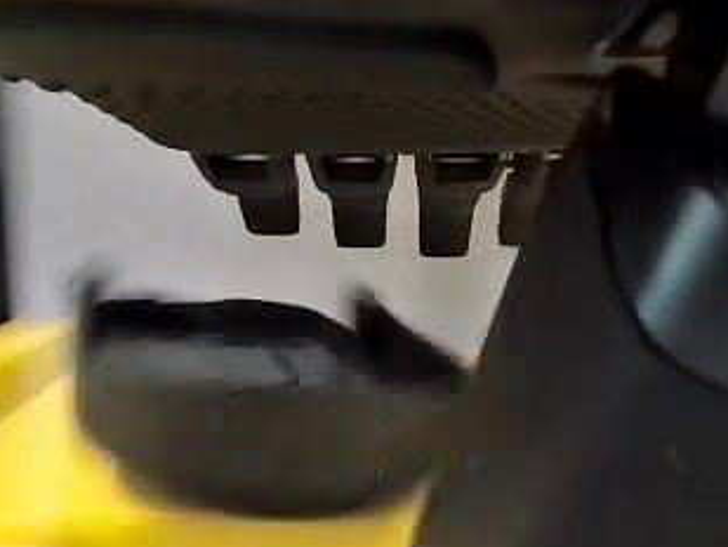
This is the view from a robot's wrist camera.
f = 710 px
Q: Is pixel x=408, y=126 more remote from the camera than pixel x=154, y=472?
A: no
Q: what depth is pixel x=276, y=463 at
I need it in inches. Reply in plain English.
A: From the lens, pixel x=276, y=463 is about 7.6 inches away.
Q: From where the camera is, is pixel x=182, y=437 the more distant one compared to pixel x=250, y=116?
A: yes
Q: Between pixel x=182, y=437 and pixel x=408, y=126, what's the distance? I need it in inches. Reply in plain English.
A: As the crow flies, pixel x=182, y=437 to pixel x=408, y=126 is 5.4 inches.
